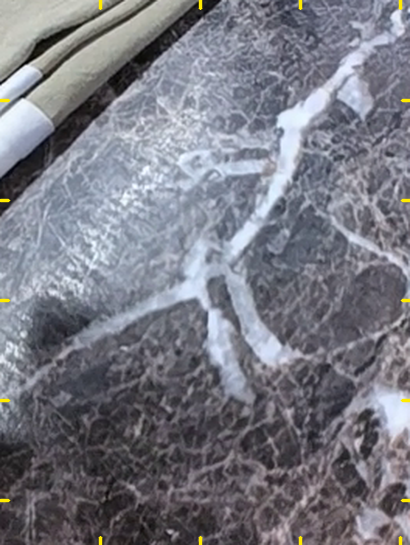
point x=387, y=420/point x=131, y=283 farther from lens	point x=131, y=283
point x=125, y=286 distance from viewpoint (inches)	4.3
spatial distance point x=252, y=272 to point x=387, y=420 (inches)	1.5
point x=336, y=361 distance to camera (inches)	3.8
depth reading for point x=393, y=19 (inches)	5.1
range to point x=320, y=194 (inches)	4.4
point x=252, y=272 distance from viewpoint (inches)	4.2
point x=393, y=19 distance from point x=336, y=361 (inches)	3.8
